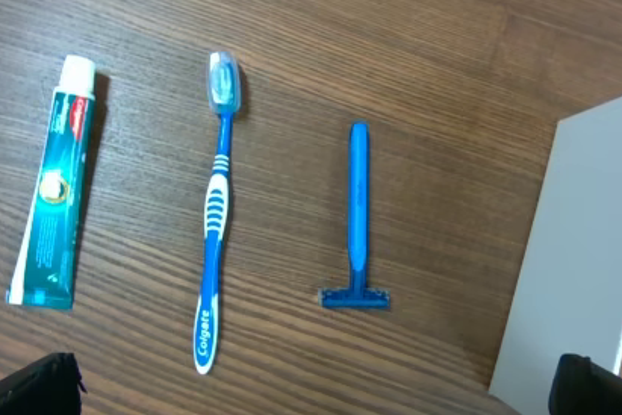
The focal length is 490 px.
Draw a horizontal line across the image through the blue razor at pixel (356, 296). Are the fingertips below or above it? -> below
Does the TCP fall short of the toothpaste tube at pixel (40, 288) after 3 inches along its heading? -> yes
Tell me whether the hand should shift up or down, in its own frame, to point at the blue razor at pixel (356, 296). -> down
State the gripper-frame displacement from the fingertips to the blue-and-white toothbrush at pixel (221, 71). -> left by 2.2 inches, up by 0.6 inches, forward by 8.7 inches
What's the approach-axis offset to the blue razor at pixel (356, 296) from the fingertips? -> about 6.8 inches
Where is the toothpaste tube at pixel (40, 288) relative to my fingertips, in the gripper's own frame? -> left by 6.2 inches, down by 3.7 inches, forward by 6.2 inches
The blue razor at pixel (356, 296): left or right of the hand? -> right
